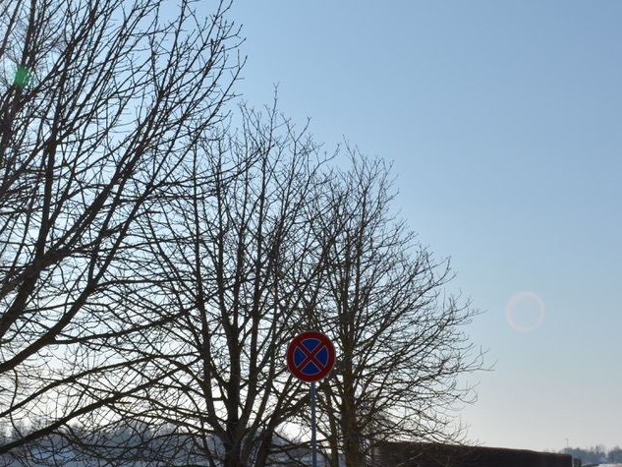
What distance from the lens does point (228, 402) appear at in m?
14.8

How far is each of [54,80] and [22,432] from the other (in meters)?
4.01

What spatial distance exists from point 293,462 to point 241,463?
1.44 metres

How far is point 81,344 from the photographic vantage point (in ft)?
30.2

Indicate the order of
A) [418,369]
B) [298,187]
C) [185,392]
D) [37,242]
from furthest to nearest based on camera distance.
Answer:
[418,369] > [298,187] > [185,392] > [37,242]

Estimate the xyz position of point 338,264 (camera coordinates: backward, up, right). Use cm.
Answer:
(-1650, -63, 56)

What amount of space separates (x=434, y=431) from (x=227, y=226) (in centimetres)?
726

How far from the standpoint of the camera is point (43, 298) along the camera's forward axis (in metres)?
8.52

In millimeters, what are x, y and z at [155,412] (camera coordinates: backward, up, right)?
(-12781, -2748, -2379)

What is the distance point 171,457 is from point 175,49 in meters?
7.60

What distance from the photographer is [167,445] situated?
553 inches

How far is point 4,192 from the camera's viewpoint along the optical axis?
7.42m

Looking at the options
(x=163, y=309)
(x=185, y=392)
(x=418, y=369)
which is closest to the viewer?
(x=163, y=309)

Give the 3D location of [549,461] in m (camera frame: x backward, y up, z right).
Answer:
(-73.48, -20.50, 21.49)

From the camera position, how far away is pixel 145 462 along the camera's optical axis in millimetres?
13304

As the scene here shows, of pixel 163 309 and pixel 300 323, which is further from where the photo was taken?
pixel 300 323

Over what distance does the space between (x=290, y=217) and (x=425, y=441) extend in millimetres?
7515

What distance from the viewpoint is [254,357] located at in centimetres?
1457

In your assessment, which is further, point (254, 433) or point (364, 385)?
point (364, 385)

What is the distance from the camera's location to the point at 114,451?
35.6 feet

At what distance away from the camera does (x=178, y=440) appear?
14.7 m

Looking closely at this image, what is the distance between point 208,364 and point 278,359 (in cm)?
133

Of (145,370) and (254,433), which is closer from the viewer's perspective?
(145,370)
